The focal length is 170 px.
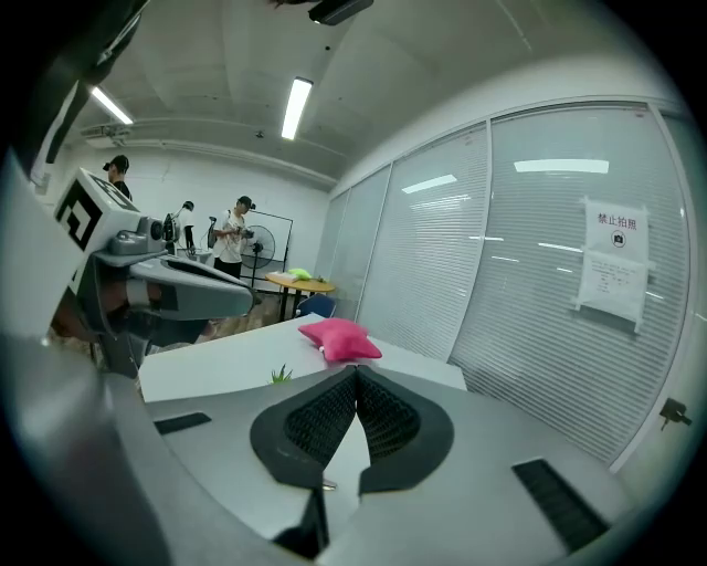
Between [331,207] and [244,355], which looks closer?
[244,355]

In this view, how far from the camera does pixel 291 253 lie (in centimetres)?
360.6

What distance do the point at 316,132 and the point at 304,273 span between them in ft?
9.630

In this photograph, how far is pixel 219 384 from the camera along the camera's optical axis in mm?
378

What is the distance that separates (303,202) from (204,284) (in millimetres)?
4050

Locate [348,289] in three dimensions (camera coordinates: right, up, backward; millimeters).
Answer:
(-92, -44, -2197)

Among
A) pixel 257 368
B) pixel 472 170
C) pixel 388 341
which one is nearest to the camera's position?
pixel 257 368

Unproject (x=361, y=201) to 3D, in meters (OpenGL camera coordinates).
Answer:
(0.089, 1.191, -2.217)

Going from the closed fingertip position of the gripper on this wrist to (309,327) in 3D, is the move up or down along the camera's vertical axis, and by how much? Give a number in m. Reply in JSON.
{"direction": "down", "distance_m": 0.138}

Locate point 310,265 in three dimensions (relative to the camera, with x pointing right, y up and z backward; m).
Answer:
(-1.048, 0.468, -3.840)

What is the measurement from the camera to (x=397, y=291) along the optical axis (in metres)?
1.399

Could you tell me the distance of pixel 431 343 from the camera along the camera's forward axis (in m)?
1.030

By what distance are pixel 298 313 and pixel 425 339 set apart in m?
1.107

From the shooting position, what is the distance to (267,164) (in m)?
2.709

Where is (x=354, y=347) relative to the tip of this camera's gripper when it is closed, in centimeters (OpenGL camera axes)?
(0.1, -20.0, -55.3)

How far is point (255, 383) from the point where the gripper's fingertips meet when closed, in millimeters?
526

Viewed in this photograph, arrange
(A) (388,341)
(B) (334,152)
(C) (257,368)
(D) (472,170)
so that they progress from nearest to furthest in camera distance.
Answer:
1. (C) (257,368)
2. (D) (472,170)
3. (A) (388,341)
4. (B) (334,152)

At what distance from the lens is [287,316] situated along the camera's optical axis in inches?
109.45

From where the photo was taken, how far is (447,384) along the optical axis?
634 millimetres

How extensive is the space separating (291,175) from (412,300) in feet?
12.597

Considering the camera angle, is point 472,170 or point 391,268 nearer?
point 472,170

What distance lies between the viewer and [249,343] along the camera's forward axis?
2.086ft

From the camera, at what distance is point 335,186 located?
341.1 centimetres

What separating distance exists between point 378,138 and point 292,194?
2.236 m

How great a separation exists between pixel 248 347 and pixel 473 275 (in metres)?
1.187

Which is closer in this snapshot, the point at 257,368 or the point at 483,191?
the point at 257,368

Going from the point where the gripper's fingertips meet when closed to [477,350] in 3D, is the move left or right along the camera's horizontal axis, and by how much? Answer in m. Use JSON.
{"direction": "right", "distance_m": 0.671}
